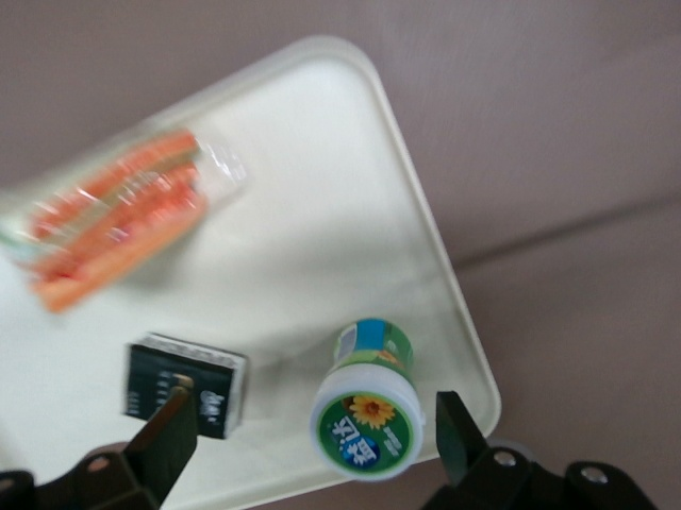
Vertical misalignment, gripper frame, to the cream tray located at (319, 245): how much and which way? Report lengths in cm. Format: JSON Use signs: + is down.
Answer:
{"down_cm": -4.6}
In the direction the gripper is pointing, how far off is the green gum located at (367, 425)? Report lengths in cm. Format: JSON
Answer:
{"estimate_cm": 3.1}
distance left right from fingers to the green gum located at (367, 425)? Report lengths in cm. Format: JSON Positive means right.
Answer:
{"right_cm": 2.0}
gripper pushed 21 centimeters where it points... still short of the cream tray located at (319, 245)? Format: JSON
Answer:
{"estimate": false}
